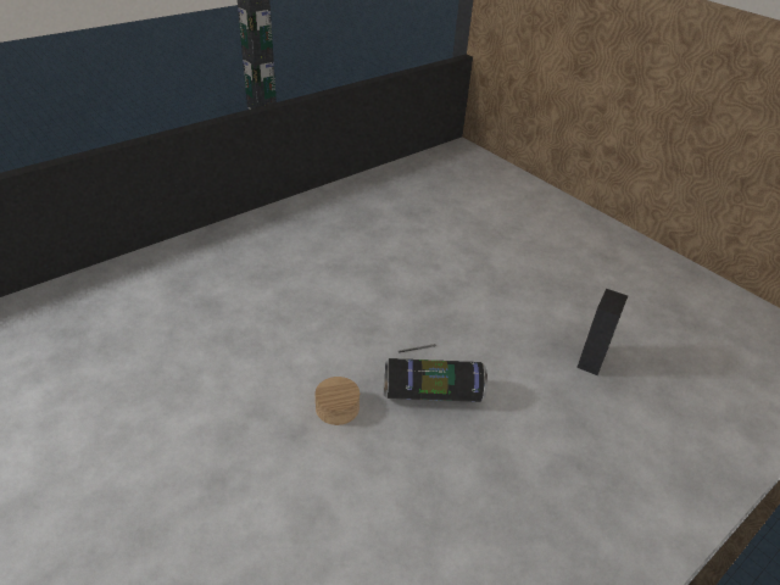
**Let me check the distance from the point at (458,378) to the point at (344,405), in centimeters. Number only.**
15

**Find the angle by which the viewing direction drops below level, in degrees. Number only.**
39

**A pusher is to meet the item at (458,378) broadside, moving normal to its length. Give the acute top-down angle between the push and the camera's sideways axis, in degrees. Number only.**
88

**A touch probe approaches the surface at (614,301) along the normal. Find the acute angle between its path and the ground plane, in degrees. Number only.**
90

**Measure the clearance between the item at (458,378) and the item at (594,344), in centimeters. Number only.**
15

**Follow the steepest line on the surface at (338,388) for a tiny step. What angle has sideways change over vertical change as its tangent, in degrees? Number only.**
90

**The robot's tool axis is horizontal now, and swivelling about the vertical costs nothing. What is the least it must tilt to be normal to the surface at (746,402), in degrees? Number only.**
90

